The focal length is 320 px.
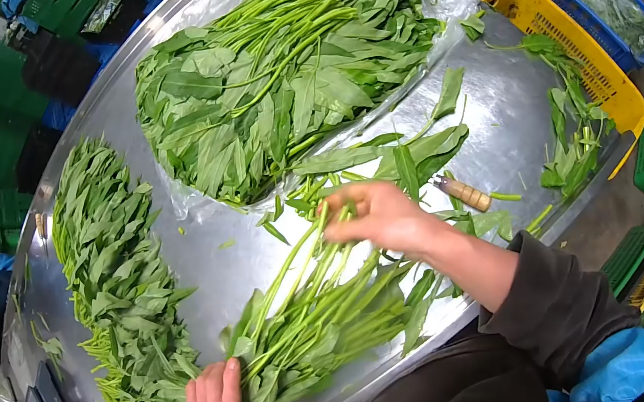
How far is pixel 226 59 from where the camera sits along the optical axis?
460mm

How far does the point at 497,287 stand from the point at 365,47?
44.3cm

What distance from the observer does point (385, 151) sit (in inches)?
19.90

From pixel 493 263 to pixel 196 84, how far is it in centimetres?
47.7

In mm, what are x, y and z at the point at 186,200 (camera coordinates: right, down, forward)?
(-252, -5, 549)

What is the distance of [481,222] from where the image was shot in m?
0.45

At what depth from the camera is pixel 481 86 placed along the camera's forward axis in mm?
489

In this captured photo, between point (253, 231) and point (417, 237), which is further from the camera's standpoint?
point (253, 231)

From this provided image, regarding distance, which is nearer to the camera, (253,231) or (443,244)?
(443,244)

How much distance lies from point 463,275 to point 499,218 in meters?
0.23

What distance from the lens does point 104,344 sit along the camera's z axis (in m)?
0.60

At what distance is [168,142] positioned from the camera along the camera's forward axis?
456 mm

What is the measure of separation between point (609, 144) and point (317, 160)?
1.837 feet

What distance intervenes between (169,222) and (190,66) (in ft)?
1.07

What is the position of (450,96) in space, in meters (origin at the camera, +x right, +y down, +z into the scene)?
(0.210, -0.182, 0.480)

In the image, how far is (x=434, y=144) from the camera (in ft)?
1.60

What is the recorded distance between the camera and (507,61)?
1.575 feet

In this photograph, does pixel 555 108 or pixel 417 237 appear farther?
pixel 555 108

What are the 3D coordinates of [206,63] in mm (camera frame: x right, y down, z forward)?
(-192, -230, 459)

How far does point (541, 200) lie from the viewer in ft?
1.44

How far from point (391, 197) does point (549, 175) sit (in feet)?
1.07
